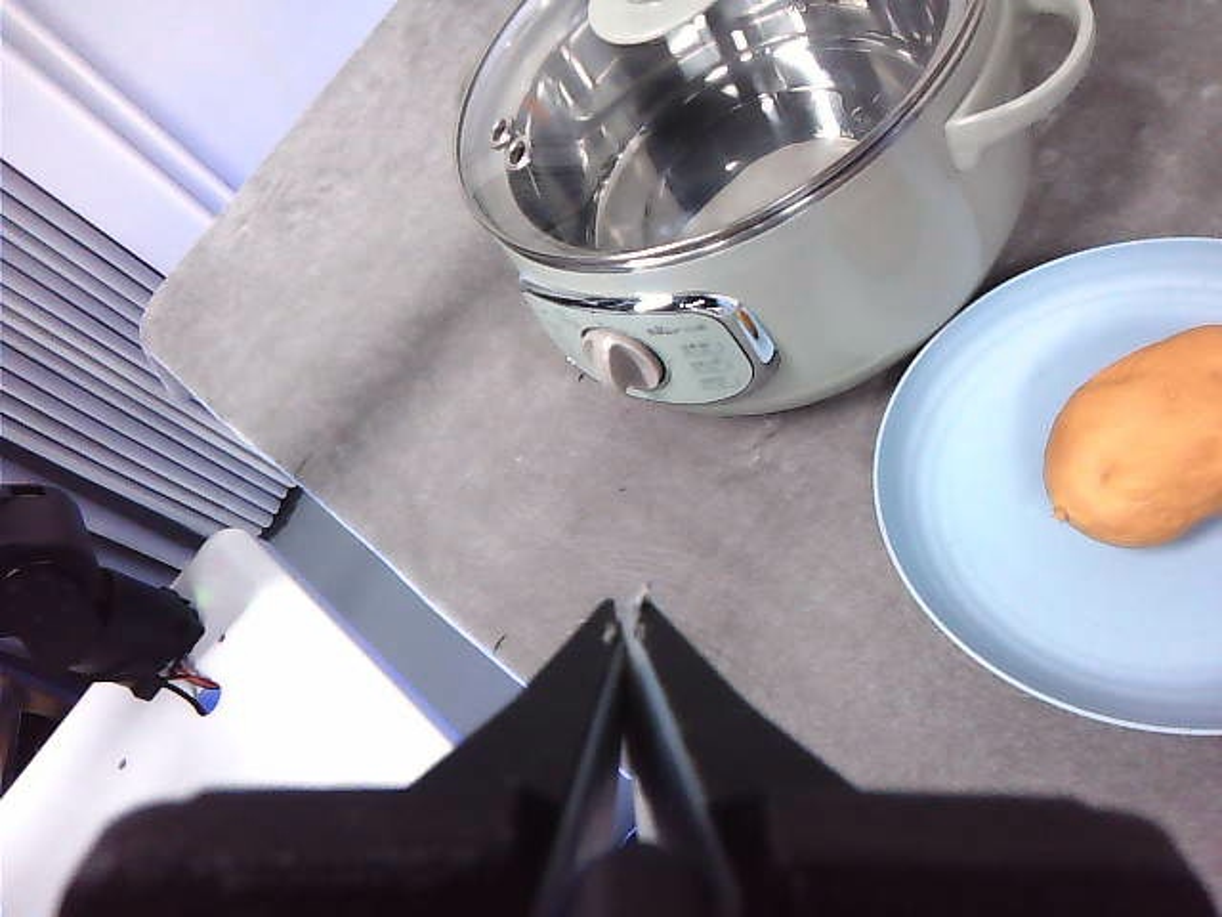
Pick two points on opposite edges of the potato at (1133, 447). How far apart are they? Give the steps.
Actual span ≈ 6.9 cm
Endpoints: (1133, 352), (1133, 547)
Span in pixels = 547 − 352 = 195 px
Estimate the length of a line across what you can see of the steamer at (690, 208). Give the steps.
Actual span ≈ 24.1 cm
Endpoints: (470, 208), (1020, 208)
Span in pixels = 1020 − 470 = 550 px
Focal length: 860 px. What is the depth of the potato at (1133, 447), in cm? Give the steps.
Distance from the camera = focal length × actual span ÷ span in pixels = 860 × 6.9 ÷ 195 = 30.4 cm
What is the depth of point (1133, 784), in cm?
29.6
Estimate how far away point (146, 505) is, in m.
1.536
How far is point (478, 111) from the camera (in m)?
0.421
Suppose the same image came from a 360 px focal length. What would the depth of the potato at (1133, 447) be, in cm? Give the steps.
Distance from the camera = focal length × actual span ÷ span in pixels = 360 × 6.9 ÷ 195 = 12.7 cm
